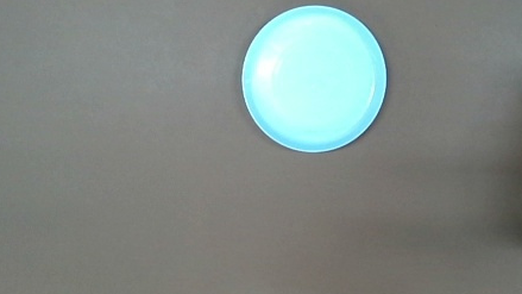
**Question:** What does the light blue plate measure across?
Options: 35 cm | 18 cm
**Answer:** 18 cm

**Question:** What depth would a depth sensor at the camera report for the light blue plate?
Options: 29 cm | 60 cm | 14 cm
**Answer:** 60 cm

